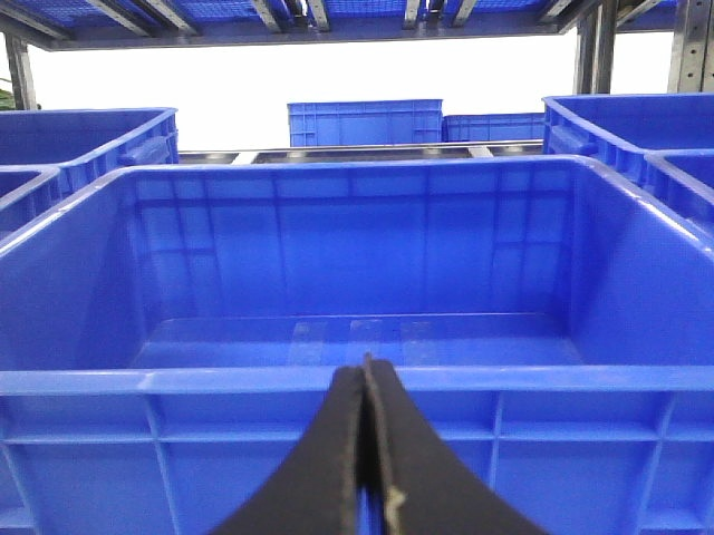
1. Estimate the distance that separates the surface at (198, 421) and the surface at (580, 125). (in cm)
It's about 57 centimeters.
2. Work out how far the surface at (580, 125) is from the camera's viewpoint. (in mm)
I'd estimate 637 millimeters.
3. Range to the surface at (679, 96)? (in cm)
Looks like 79 centimeters.
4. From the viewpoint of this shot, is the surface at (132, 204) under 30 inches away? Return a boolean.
True
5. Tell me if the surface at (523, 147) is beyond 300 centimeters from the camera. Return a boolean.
False
